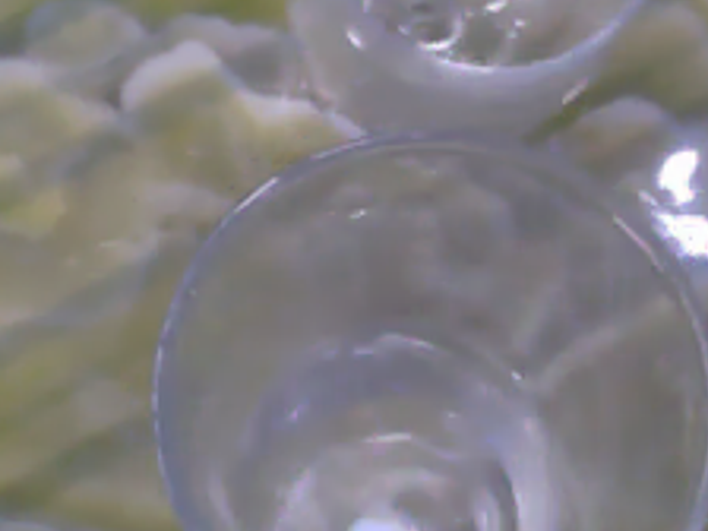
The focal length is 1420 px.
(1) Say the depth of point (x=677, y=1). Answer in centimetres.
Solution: ~45.2 cm
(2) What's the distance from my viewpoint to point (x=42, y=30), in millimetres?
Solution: ~437 mm
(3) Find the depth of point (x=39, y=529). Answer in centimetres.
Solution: ~41.9 cm
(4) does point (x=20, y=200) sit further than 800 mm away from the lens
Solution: No
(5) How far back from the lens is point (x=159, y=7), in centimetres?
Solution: ~44.0 cm
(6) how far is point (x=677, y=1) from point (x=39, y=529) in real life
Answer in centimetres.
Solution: ~25.3 cm
